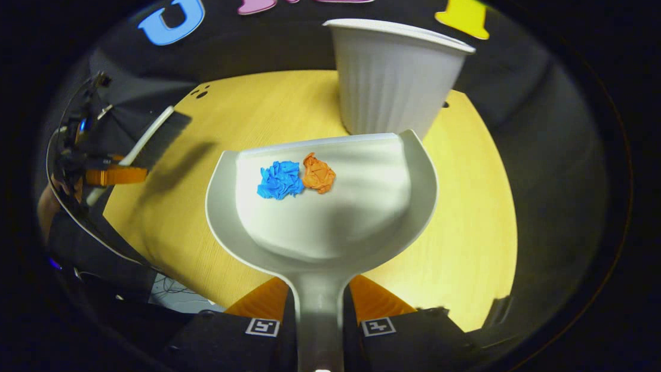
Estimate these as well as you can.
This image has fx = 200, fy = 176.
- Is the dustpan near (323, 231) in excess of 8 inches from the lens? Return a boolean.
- false
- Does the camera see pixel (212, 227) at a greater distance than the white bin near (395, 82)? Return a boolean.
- false
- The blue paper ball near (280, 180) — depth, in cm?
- 17.6 centimeters
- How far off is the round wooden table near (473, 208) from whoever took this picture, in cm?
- 19.7 centimeters
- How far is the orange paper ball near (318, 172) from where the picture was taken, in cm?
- 17.4 centimeters
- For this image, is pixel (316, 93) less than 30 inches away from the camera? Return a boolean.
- true
